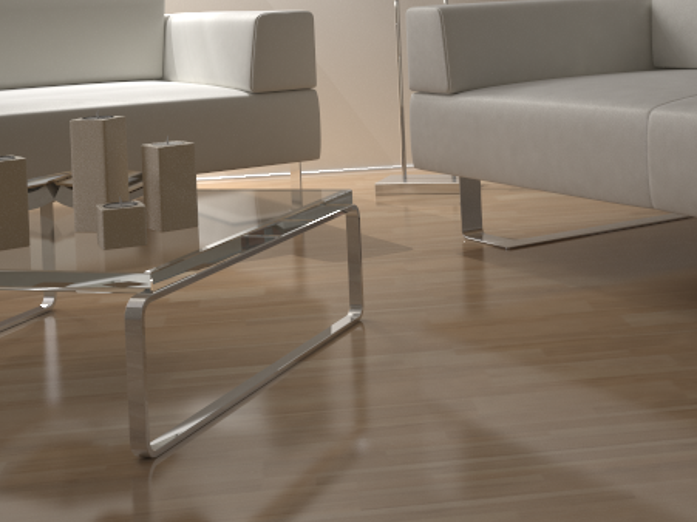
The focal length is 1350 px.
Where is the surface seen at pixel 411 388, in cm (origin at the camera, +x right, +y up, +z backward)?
(10, -19, -219)

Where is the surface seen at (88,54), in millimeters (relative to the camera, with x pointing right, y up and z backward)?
(-731, 578, -3850)

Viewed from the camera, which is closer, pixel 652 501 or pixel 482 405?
pixel 652 501

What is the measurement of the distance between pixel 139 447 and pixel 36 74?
2078 mm

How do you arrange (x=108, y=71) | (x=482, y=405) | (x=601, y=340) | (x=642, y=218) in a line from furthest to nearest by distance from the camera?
(x=108, y=71) > (x=642, y=218) > (x=601, y=340) > (x=482, y=405)

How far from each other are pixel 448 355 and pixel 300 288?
664 mm

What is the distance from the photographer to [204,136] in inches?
134

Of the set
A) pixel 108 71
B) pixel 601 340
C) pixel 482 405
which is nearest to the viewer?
pixel 482 405

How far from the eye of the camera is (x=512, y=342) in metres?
2.42

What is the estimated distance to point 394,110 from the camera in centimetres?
470

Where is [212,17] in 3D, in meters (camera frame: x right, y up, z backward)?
(-0.37, 0.66, -3.67)

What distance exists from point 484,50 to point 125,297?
0.96m

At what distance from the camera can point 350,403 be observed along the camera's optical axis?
7.01 ft

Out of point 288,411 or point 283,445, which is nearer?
point 283,445

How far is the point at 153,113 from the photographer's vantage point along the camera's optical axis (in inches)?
131

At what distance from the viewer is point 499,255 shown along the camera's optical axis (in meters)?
3.15

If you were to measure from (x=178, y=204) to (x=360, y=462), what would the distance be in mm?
579

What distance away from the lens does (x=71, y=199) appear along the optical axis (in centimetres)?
252

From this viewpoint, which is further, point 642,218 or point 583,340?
point 642,218

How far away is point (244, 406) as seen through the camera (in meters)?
2.16

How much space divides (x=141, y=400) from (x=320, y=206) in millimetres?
631

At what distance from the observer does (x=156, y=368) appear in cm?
241

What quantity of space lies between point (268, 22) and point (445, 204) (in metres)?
0.82
